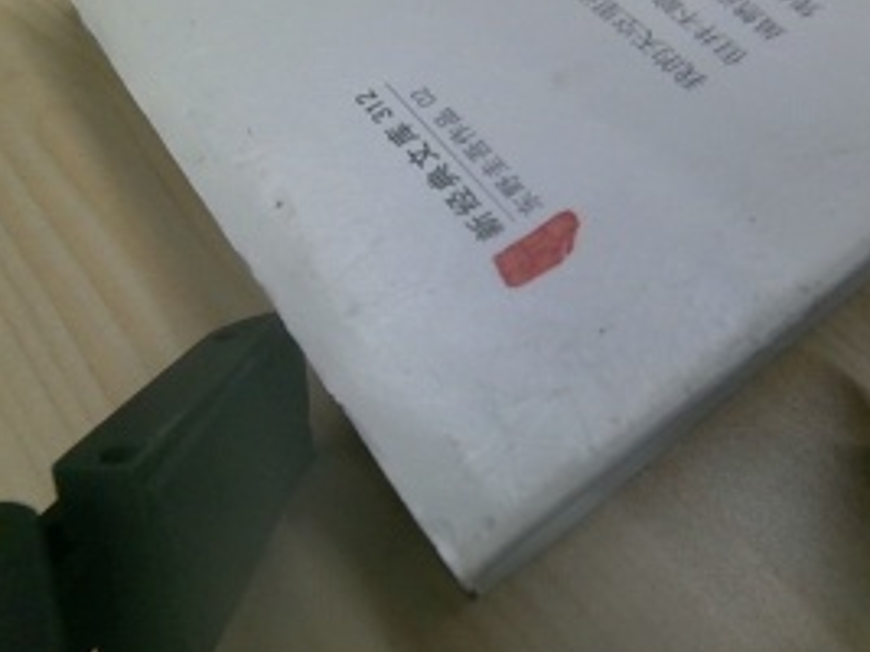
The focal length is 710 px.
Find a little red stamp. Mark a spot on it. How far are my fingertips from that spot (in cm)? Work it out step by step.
Where the fingertips would meet: at (589, 360), depth ≈ 11.2 cm
Little red stamp: at (536, 249), depth ≈ 8.2 cm
Forward = object depth - fingertip depth = 8.2 - 11.2 = -3.0 cm
Right of the fingertips ≈ -0.9 cm
Down from the fingertips ≈ -1.5 cm
Straight-line distance = √(forward² + right² + down²) = √((-3.0)² + (-0.9)² + (-1.5)²) = 3.5 cm
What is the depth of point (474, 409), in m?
0.07
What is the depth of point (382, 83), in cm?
9.4
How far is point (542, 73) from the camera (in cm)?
9.3
